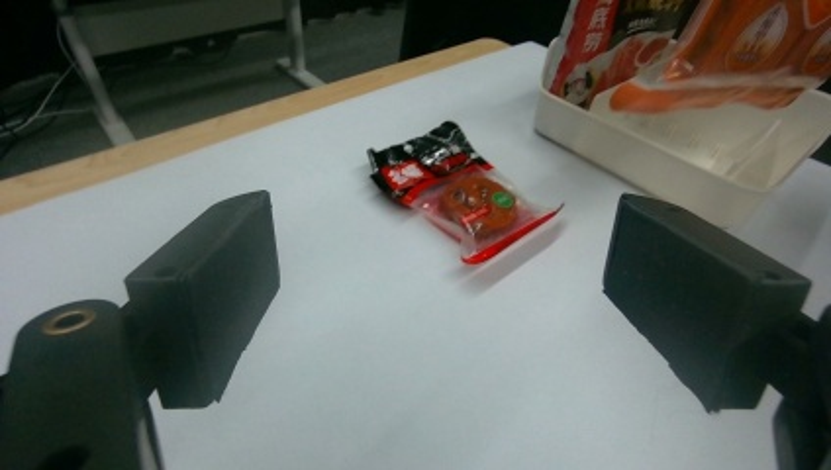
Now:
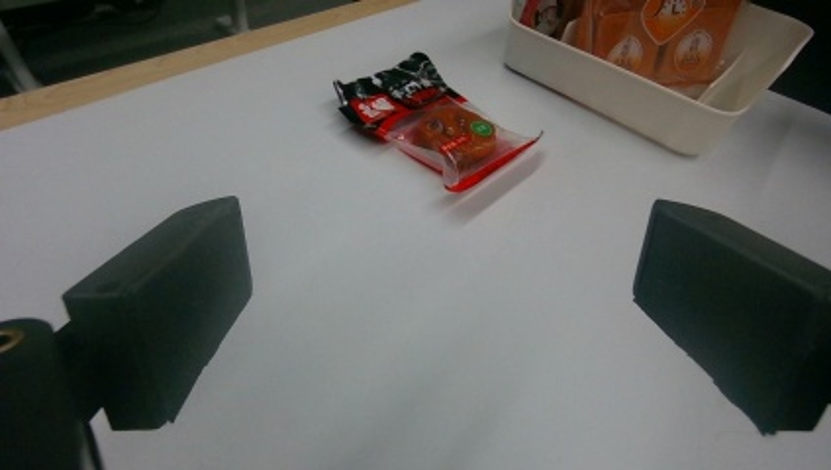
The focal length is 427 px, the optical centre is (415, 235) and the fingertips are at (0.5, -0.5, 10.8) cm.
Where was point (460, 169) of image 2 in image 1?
[478, 240]
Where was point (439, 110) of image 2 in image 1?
[464, 180]
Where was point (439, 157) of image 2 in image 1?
[459, 228]
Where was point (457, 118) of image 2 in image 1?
[480, 188]
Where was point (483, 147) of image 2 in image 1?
[502, 219]
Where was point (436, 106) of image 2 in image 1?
[462, 175]
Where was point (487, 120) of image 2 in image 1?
[509, 190]
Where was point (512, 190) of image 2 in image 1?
[529, 262]
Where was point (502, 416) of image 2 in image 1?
out of view
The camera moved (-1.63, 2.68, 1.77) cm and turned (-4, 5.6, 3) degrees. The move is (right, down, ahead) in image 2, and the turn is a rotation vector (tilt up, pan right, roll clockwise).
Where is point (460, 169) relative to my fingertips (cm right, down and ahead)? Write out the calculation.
In image 1: (478, 240)
Lens distortion: small
Corrected for the turn = (478, 240) rotated by (4, -5.6, -3) degrees = (435, 208)
Shift in y = 208 - 169 = 39 px
Pixels from centre = 208 - 235 = -27 px
Depth = (focal length × move down - pixels from centre × move ahead) / shift = (427 × 2.68 - (-27) × 1.77) / 39 = (1144.36 - (-47.79)) / 39 = 1192.15 / 39 = 30.6 cm
Right of the camera = (x - centre x) × depth / focal length = (460 - 415) × 30.6 / 427 = 3.2 cm
Down from the camera = (y - centre y) × depth / focal length = (169 - 235) × 30.6 / 427 = -4.7 cm
Offset = (right, down, depth) - fingertips = (3.2, -4.7, 30.6) - (0.5, -0.5, 10.8) = (2.7, -4.2, 19.8) cm
Between the fingers? no
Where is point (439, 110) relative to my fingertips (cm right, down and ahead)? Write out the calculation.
In image 1: (464, 180)
Lens distortion: small
Corrected for the turn = (464, 180) rotated by (4, -5.6, -3) degrees = (419, 148)
Shift in y = 148 - 110 = 38 px
Pixels from centre = 148 - 235 = -87 px
Depth = (focal length × move down - pixels from centre × move ahead) / shift = (427 × 2.68 - (-87) × 1.77) / 38 = (1144.36 - (-153.99)) / 38 = 1298.35 / 38 = 34.2 cm
Right of the camera = (x - centre x) × depth / focal length = (439 - 415) × 34.2 / 427 = 1.9 cm
Down from the camera = (y - centre y) × depth / focal length = (110 - 235) × 34.2 / 427 = -10.0 cm
Offset = (right, down, depth) - fingertips = (1.9, -10.0, 34.2) - (0.5, -0.5, 10.8) = (1.4, -9.5, 23.4) cm
Between the fingers? no
